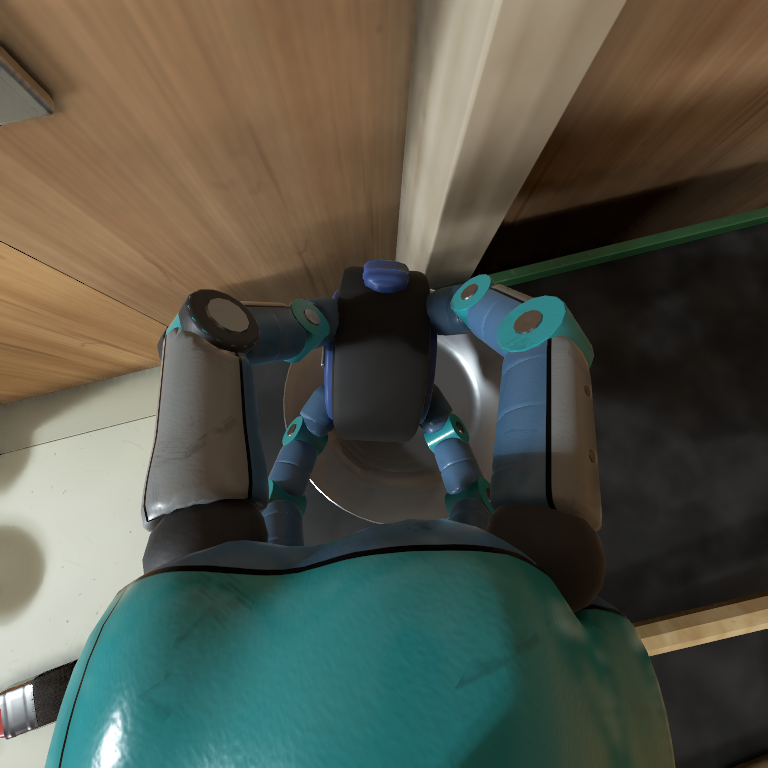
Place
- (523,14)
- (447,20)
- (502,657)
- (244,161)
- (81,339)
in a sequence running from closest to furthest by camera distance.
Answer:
(502,657)
(523,14)
(447,20)
(244,161)
(81,339)

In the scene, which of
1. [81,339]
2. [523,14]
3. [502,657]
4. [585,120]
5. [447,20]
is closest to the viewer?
[502,657]

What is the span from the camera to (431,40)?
0.421 ft

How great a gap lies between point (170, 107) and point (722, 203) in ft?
1.96

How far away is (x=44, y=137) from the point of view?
0.15m

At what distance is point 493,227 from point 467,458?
149 millimetres

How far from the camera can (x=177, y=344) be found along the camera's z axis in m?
0.06

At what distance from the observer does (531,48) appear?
100mm

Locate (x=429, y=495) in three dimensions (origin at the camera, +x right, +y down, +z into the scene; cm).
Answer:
(3.0, 7.3, 20.8)

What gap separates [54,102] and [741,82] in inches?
16.14

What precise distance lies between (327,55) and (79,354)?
39.6 cm

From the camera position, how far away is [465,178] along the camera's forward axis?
14.8 centimetres

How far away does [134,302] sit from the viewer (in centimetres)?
28.8

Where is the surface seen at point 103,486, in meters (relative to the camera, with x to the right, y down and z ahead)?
(-0.368, 0.134, 0.416)

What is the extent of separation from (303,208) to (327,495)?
19.9cm

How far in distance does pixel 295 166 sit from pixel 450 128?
10.8cm

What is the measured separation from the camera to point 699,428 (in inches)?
9.24

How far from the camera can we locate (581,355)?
0.06m

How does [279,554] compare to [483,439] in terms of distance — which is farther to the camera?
[483,439]

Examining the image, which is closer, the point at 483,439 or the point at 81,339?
the point at 483,439

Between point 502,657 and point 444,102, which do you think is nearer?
point 502,657

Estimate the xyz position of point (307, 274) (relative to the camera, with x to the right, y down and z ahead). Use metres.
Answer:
(-0.076, -0.109, 0.316)

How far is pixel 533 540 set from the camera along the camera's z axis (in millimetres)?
43
